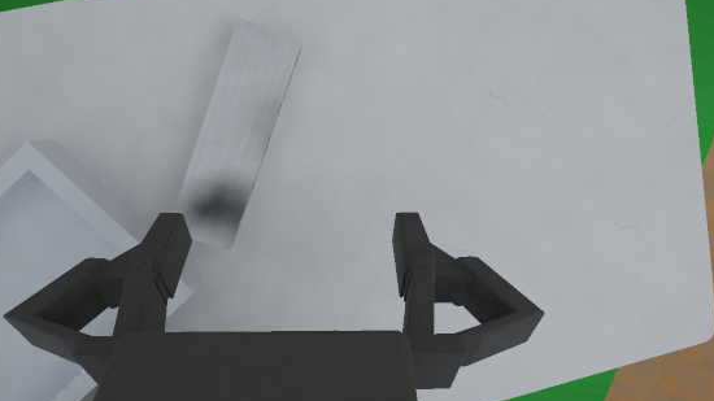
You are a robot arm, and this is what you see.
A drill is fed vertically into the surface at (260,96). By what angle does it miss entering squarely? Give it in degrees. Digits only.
0
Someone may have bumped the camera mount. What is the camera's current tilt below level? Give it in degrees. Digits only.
77
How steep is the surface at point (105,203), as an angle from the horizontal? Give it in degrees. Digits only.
89
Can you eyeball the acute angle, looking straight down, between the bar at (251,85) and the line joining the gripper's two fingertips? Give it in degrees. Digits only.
70
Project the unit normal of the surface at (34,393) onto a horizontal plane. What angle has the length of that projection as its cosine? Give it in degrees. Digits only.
90
